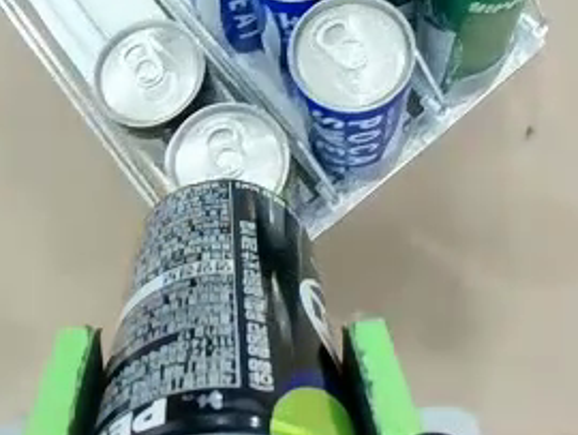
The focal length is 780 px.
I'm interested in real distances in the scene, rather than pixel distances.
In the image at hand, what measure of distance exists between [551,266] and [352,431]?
0.33 m

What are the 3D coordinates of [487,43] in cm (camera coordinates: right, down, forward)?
(9.9, -8.4, 36.8)

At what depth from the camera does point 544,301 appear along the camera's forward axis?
42.2cm

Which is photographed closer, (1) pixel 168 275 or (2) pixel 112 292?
(1) pixel 168 275

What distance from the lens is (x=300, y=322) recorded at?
0.14 metres

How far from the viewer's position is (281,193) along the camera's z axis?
32.1 cm

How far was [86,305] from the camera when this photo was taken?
0.44 m

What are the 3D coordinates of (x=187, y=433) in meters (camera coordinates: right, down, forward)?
(-0.014, 0.031, 0.108)

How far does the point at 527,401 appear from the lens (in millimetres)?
413

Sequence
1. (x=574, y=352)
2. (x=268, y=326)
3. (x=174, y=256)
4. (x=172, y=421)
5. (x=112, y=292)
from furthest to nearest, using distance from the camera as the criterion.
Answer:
(x=112, y=292), (x=574, y=352), (x=174, y=256), (x=268, y=326), (x=172, y=421)

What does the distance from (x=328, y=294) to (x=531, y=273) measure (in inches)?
4.59

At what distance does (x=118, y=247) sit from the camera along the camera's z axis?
0.45 metres

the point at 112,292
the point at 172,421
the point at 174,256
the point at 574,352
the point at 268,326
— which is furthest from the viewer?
the point at 112,292

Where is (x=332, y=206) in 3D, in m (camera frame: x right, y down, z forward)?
(0.025, -0.006, 0.432)

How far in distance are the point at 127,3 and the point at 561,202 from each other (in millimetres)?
294

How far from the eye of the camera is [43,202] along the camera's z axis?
1.500ft

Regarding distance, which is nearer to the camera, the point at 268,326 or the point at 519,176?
the point at 268,326

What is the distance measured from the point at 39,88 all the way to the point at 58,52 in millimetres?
27

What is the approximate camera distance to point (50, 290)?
447mm

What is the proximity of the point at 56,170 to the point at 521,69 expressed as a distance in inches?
11.45

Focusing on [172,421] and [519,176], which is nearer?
[172,421]

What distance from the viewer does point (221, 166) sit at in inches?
12.67

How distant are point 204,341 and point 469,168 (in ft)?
1.10
